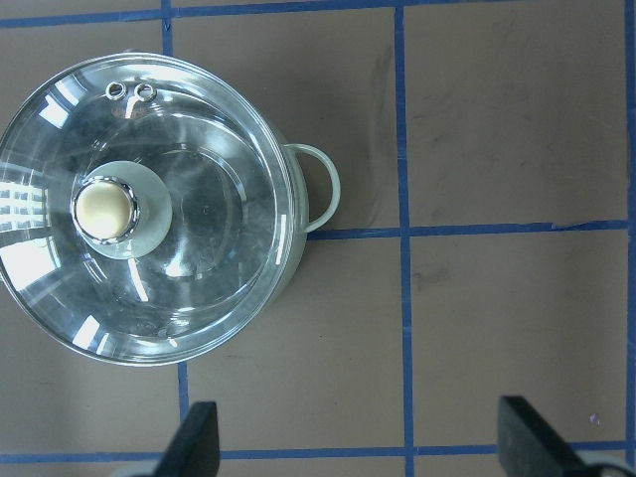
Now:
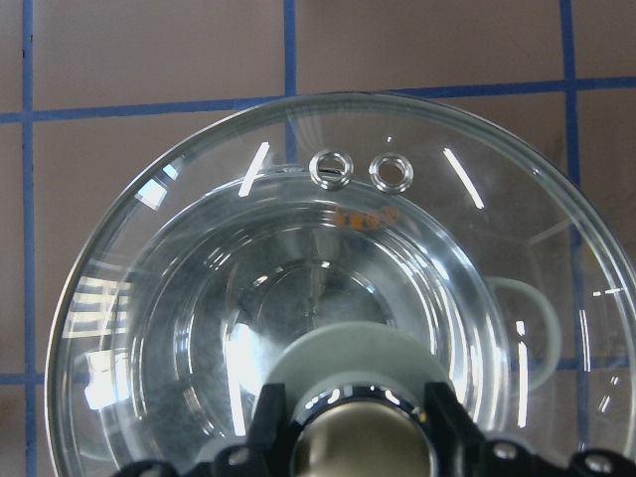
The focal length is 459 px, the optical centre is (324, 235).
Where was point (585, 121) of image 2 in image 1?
[410, 32]
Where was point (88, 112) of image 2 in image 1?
out of view
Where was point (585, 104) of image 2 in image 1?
[411, 18]
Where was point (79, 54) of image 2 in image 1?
out of view
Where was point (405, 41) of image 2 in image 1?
out of view
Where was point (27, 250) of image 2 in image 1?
out of view
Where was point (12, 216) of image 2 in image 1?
out of view
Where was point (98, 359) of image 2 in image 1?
out of view
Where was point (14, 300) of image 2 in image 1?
out of view
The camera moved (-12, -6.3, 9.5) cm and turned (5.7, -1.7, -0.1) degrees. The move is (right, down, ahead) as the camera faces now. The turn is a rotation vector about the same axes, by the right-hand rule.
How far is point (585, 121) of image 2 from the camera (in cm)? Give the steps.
Same point in image 1: (410, 32)
Lens distortion: small
Corrected for the turn = (410, 32) rotated by (-5.7, 1.7, 0.1) degrees = (421, 84)
Disparity in x = 421 − 585 = -164 px
Pixels from centre = 421 − 324 = 97 px
Depth = (focal length × move right − pixels from centre × move ahead) ÷ disparity = (459 × (-12) − 97 × 9.5) ÷ (-164) = (-5508 − 921.5) ÷ (-164) = -6429.5 ÷ (-164) = 39.2 cm
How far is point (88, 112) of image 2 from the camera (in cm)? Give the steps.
Same point in image 1: out of view, so can't triangulate
Estimated depth ≈ 41.4 cm
